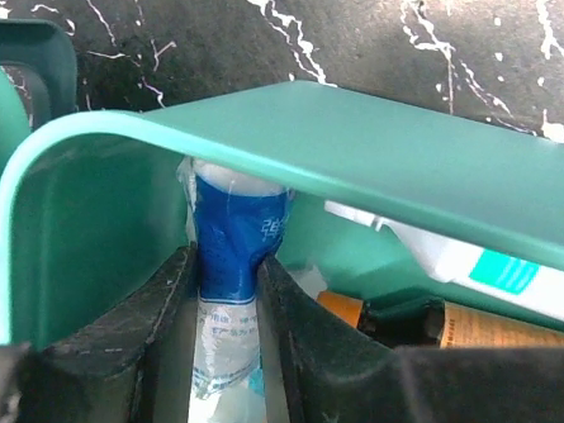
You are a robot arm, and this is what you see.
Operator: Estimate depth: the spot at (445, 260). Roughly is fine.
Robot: 14 cm
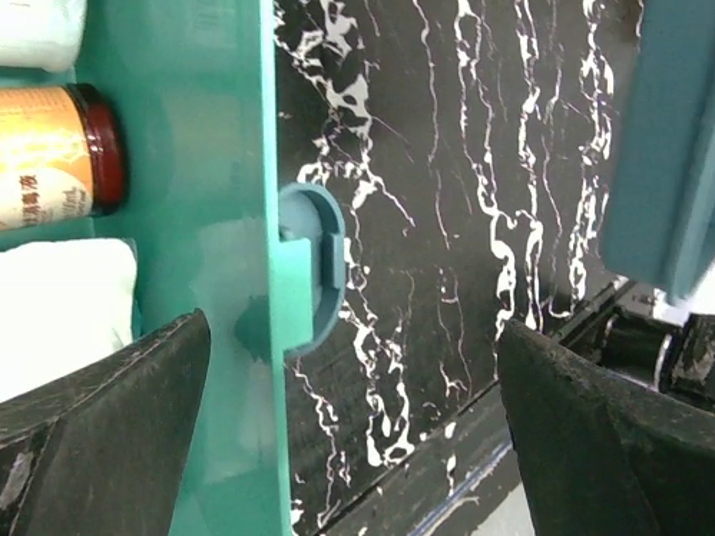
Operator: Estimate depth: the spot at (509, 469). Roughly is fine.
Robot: 48 cm
